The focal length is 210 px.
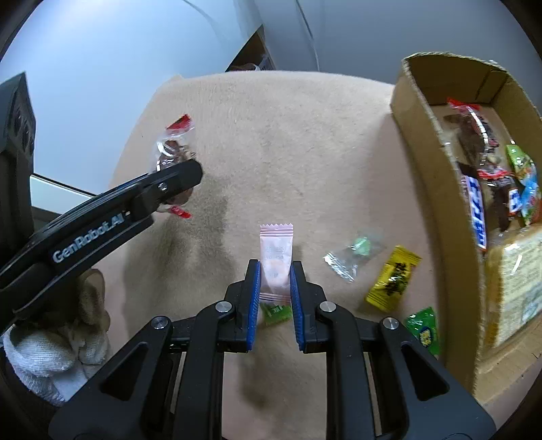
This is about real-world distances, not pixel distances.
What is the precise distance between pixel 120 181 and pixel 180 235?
0.16 m

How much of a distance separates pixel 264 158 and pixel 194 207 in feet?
0.26

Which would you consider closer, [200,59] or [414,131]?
[414,131]

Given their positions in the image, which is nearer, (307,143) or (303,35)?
(307,143)

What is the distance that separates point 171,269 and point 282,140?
0.16 metres

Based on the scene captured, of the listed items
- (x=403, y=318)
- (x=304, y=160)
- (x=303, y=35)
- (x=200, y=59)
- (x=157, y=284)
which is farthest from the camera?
(x=303, y=35)

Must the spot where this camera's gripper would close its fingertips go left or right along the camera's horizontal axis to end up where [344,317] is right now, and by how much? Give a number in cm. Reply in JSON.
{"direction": "right", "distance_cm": 2.6}

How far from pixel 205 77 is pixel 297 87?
141mm

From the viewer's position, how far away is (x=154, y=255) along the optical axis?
19.5 cm

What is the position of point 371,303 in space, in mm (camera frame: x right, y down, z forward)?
(69, 62, 123)

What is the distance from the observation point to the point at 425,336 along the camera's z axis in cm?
10.5

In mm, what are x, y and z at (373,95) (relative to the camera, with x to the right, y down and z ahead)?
(96, -112, 157)

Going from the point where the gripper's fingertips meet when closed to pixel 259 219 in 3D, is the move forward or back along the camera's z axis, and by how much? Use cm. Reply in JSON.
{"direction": "forward", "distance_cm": 3.8}

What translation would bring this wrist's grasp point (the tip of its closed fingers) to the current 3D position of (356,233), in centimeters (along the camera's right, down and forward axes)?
(6.0, -2.3, 1.4)

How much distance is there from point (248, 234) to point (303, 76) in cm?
16.9

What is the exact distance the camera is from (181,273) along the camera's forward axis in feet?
0.59

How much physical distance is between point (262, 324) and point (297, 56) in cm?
73.0

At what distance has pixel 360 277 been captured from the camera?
13.6 cm

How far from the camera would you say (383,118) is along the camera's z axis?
151 millimetres

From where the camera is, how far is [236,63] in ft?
1.86

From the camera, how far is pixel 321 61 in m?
0.53

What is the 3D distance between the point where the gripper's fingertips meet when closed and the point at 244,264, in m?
0.04

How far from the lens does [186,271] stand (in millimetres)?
178

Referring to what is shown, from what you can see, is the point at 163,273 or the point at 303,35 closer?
the point at 163,273

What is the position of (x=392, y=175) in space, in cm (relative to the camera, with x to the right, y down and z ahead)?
(9.4, -3.1, 14.2)

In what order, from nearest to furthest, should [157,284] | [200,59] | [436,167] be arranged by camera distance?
1. [436,167]
2. [157,284]
3. [200,59]

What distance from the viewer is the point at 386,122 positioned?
150 millimetres
